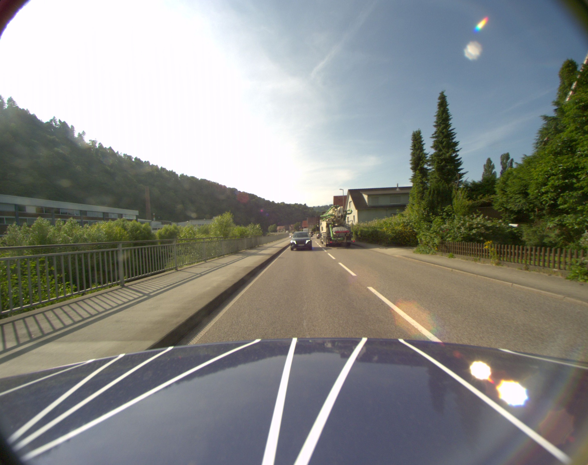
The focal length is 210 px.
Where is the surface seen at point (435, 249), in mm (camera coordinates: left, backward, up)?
(-7054, -10375, -729)

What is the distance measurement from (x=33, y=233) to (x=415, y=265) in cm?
4271

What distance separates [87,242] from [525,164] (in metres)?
42.8

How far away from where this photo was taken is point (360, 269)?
9.07m

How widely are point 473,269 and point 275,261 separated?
28.9 ft

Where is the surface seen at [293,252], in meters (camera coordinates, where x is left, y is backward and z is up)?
(0.16, -17.85, -1.49)

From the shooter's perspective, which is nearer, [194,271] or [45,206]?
[194,271]

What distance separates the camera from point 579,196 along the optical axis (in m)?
7.58

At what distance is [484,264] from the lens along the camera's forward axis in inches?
299

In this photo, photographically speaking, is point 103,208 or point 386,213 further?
point 103,208

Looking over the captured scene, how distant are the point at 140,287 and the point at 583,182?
14.4 metres

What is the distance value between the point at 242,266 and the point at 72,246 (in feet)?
100

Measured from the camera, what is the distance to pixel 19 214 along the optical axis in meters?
39.8

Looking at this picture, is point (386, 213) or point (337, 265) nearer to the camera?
point (337, 265)

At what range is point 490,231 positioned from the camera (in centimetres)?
1042

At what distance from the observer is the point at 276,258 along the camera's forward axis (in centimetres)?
1337

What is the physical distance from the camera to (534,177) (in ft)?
28.0

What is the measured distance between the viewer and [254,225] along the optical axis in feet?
70.7

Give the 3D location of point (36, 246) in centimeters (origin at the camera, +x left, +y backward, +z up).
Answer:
(3203, -2558, -142)

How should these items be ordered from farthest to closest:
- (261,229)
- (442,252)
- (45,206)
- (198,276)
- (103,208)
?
(103,208) → (45,206) → (261,229) → (442,252) → (198,276)

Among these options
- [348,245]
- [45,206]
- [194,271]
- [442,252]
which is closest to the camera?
[194,271]

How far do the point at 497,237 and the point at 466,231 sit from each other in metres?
1.39

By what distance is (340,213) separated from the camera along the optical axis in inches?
672
